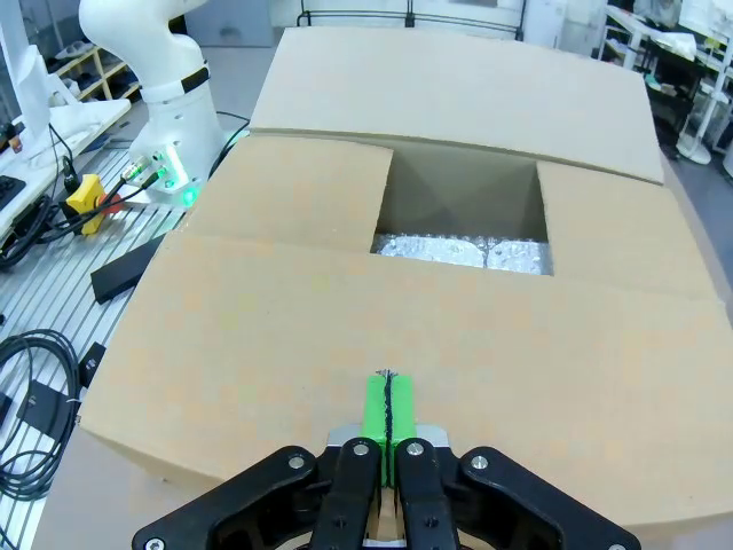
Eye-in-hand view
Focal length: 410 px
camera distance difference the spot at pixel column 416, row 194 vs the spot at pixel column 514, row 259: 7.3 centimetres.
range to the spot at pixel column 117, row 254: 57.9 centimetres.
more distant: the spot at pixel column 32, row 132 or the spot at pixel column 46, row 185: The spot at pixel column 46, row 185.
the spot at pixel column 472, row 179 depth estimate: 30.9 centimetres.
d(the spot at pixel column 36, row 477, the spot at pixel column 472, row 179): 56.4 centimetres.
line length the spot at pixel column 514, row 259 to the spot at pixel column 32, row 132: 78.5 centimetres.
